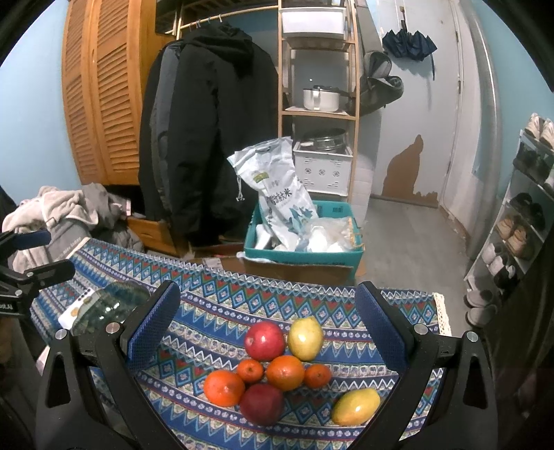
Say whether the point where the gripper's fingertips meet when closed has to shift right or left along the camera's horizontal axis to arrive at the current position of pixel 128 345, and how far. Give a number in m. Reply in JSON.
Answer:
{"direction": "left", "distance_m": 0.054}

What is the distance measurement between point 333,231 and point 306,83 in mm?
735

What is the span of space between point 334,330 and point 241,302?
0.671 ft

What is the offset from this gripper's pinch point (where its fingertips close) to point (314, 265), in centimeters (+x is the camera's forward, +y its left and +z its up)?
(47.2, -13.5, -8.3)

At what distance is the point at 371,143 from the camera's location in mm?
950

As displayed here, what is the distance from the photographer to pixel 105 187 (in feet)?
3.13

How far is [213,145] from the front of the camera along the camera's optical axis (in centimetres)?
64.0

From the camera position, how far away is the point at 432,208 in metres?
1.43

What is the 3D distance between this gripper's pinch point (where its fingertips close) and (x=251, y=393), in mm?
239

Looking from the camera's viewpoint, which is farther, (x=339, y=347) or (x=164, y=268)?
(x=164, y=268)

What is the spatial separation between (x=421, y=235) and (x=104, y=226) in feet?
6.13

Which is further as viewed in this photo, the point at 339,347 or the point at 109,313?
the point at 109,313

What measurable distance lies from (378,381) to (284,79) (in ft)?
3.79

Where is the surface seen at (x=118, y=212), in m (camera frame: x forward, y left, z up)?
(0.910, 0.773, 0.062)

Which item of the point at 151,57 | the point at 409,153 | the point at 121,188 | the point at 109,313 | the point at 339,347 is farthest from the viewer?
the point at 409,153

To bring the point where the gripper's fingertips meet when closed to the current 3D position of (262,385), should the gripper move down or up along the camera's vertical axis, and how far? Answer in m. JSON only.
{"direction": "down", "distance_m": 0.209}

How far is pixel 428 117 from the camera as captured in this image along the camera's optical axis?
3.588 ft

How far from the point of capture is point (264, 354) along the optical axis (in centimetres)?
30.5

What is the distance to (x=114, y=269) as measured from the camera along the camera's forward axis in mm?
514

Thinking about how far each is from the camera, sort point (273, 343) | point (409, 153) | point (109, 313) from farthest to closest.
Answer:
point (409, 153) → point (109, 313) → point (273, 343)

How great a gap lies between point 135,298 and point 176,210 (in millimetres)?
348

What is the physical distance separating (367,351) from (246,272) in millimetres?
435

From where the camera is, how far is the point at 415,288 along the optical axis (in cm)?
84.6

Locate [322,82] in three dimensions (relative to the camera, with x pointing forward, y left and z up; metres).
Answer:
(0.835, -0.260, 0.673)

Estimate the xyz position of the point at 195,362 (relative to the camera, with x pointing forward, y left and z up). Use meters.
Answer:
(0.316, 0.132, -0.253)

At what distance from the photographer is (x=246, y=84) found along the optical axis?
67.7 cm

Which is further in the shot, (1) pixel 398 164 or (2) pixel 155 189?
(1) pixel 398 164
